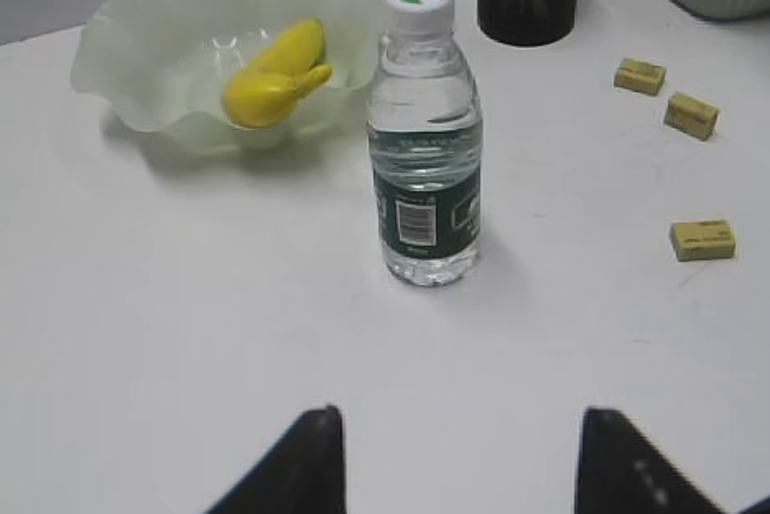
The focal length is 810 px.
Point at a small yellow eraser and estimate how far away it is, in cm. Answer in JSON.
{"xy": [706, 238], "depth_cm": 47.2}
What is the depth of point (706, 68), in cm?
60.1
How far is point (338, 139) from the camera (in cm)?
55.7
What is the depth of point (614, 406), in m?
0.410
